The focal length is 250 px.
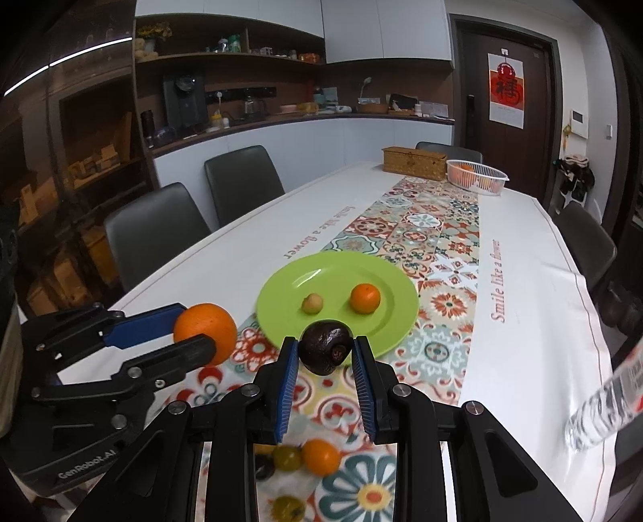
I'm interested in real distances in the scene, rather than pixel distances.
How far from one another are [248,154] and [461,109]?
1.732 m

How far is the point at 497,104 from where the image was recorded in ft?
4.360

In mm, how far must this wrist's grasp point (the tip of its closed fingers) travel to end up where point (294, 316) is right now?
204

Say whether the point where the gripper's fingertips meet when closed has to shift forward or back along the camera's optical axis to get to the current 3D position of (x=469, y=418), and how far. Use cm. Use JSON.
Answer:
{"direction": "back", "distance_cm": 7.0}

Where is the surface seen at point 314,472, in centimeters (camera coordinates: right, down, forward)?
(-0.9, 16.6, 16.1)

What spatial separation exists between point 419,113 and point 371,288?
1.943 metres

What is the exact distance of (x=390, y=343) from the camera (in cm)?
26.3

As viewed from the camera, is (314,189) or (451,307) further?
(314,189)

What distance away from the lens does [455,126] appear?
147.3 cm

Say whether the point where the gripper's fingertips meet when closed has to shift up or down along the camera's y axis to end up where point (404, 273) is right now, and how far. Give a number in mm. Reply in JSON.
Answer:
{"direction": "up", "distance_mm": 42}

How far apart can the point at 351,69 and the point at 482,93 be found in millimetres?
1169

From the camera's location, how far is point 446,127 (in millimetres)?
1406

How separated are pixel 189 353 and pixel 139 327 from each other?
0.048m

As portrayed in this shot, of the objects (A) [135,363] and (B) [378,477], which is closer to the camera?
(A) [135,363]

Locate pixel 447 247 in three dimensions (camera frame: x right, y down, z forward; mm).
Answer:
(246, -59, 453)

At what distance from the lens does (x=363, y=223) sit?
553 millimetres

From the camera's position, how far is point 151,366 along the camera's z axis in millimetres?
87

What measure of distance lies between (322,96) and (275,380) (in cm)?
251.6

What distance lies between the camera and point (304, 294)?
362mm

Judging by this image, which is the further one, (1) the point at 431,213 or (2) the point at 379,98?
(2) the point at 379,98

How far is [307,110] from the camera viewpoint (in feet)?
5.783

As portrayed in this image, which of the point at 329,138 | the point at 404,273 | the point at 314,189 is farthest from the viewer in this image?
the point at 329,138

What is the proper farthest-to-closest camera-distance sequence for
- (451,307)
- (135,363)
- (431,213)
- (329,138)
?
(329,138), (431,213), (451,307), (135,363)

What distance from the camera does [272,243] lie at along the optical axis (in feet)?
1.656

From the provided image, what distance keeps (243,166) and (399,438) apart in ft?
3.939

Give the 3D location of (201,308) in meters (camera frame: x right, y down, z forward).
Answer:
(-0.070, 0.019, 0.129)

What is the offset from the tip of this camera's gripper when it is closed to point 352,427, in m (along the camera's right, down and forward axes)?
(0.025, 0.110, 0.079)
